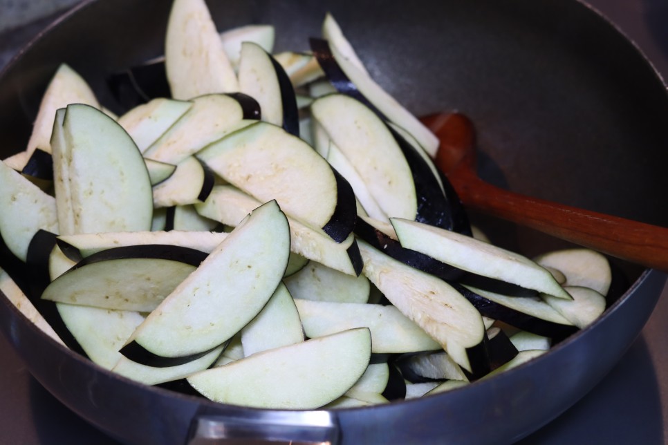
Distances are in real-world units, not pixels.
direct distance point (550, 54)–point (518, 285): 0.179 metres
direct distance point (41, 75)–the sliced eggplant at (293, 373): 0.231 metres
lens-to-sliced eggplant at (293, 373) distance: 0.384 metres
